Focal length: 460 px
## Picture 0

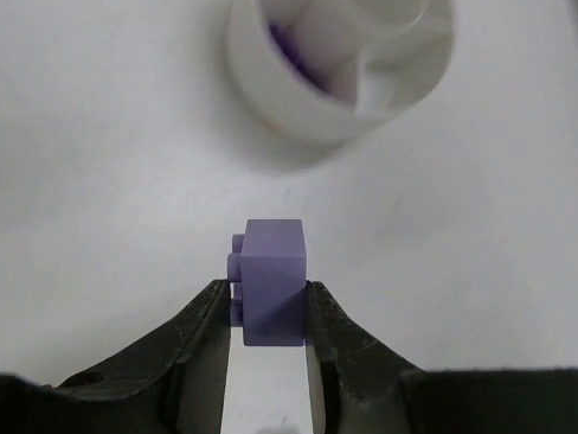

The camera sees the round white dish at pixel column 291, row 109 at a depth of 31.9 centimetres.
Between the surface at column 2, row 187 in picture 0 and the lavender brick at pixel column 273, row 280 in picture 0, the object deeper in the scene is the surface at column 2, row 187 in picture 0.
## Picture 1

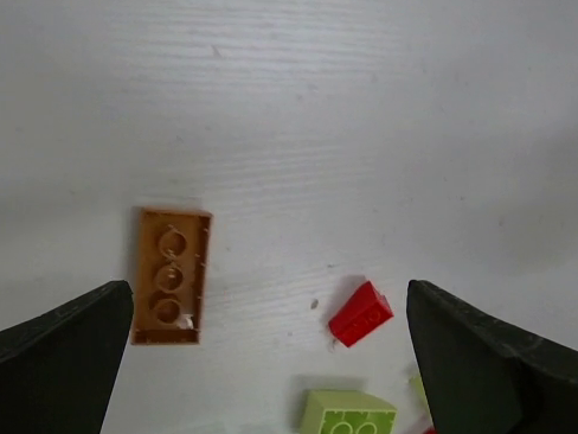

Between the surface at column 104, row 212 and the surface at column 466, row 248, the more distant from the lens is the surface at column 466, row 248.
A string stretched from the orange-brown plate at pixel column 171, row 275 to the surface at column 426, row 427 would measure 19.9 centimetres.
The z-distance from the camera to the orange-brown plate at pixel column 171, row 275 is 21.4 centimetres.
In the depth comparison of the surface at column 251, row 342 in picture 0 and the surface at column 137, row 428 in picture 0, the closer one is the surface at column 137, row 428 in picture 0.
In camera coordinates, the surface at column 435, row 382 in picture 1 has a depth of 12.1 centimetres.
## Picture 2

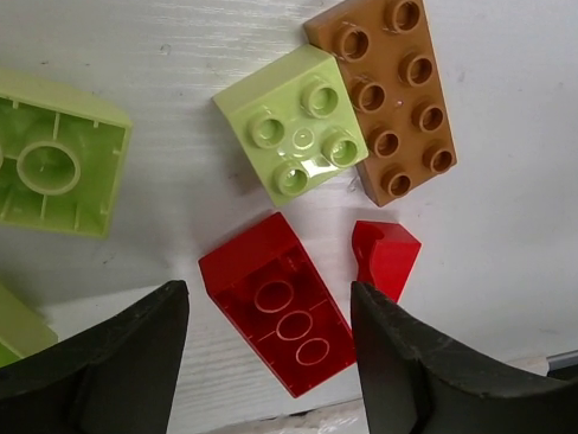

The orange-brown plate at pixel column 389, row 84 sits 13.7 centimetres from the camera.
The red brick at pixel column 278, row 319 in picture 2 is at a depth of 15.1 centimetres.
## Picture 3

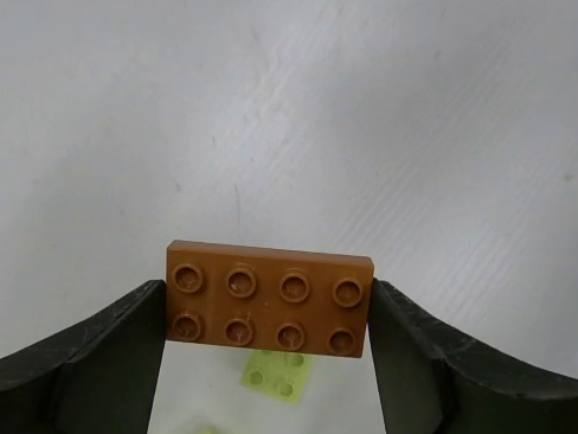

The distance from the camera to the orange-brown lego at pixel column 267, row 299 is 14.4 centimetres.
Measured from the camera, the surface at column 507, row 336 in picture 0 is 43.7 centimetres away.
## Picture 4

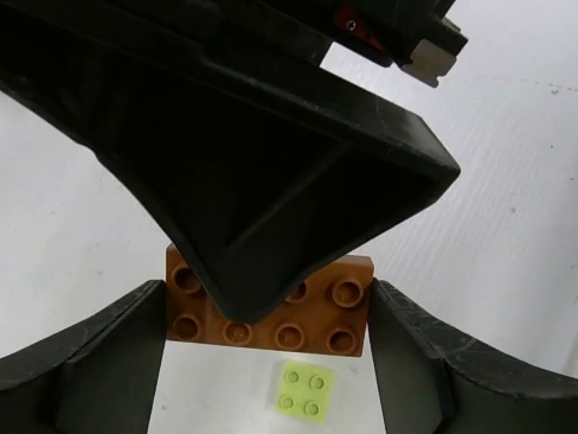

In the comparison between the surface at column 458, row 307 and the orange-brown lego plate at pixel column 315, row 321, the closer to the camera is the orange-brown lego plate at pixel column 315, row 321.
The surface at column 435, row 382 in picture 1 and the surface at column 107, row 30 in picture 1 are 18.3 centimetres apart.
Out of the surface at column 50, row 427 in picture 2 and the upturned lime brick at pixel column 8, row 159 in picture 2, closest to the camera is the surface at column 50, row 427 in picture 2.
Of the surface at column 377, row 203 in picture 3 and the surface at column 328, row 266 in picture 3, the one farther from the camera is the surface at column 377, row 203 in picture 3.
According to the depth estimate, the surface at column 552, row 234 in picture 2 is 21.0 centimetres from the camera.
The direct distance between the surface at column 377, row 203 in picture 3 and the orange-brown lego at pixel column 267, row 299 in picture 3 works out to 12.6 centimetres.
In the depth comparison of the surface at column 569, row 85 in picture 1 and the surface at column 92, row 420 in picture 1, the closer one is the surface at column 92, row 420 in picture 1.
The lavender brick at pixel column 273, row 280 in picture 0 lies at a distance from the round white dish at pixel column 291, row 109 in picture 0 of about 20.3 centimetres.
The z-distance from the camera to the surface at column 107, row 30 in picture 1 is 19.5 centimetres.
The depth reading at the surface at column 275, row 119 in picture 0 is 34.8 centimetres.
